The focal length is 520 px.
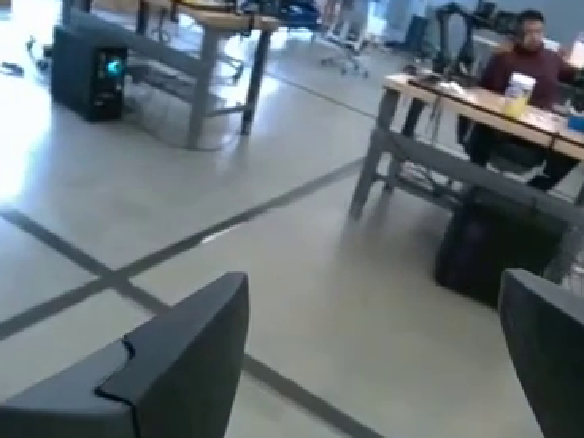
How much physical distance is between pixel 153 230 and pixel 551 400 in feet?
8.421

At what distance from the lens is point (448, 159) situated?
2759 mm

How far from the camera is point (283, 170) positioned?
3.537 meters

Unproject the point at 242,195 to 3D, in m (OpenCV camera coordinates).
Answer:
(-0.285, -0.136, 3.079)

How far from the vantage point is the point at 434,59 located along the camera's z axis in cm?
297.7

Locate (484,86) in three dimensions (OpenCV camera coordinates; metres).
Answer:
(1.151, -0.791, 2.986)

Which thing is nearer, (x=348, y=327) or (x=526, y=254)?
(x=348, y=327)

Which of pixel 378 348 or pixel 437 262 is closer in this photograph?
pixel 378 348

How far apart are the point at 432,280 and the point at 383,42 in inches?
126.58

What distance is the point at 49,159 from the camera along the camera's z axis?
115.51 inches

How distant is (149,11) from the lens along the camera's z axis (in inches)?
138.26

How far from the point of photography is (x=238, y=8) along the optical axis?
11.384 feet

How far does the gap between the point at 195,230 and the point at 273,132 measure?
5.467 feet

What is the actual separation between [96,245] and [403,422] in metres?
1.493

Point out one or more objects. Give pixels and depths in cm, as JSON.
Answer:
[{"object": "person", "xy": [530, 48], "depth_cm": 295.2}, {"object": "desk", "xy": [499, 107], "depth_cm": 263.8}, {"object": "computer tower", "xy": [94, 69], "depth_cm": 341.8}]

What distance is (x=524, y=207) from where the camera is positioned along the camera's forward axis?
2.537m

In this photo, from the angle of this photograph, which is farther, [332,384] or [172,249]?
[172,249]

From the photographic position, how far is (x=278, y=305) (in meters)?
2.266
